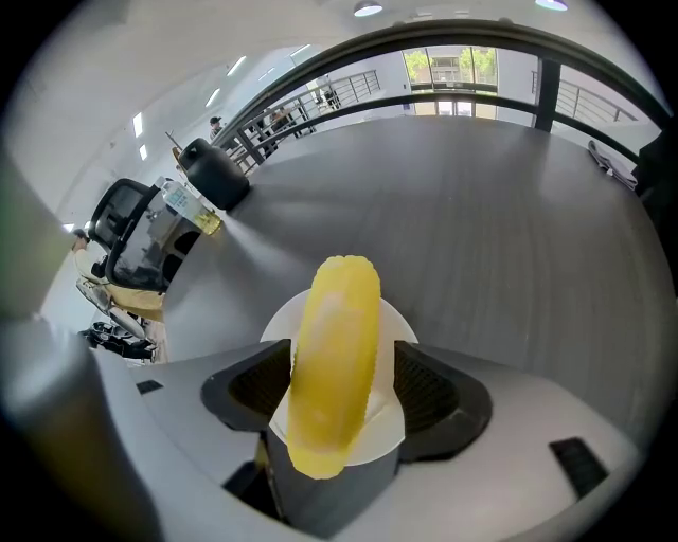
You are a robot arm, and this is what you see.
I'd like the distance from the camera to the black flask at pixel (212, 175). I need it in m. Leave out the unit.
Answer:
0.321
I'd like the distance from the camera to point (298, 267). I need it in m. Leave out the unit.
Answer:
0.203
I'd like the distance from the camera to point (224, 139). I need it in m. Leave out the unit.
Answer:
0.729
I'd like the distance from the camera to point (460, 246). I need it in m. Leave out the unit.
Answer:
0.136
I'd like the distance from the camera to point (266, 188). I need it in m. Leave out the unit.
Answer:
0.373
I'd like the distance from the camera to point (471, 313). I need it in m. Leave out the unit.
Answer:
0.108
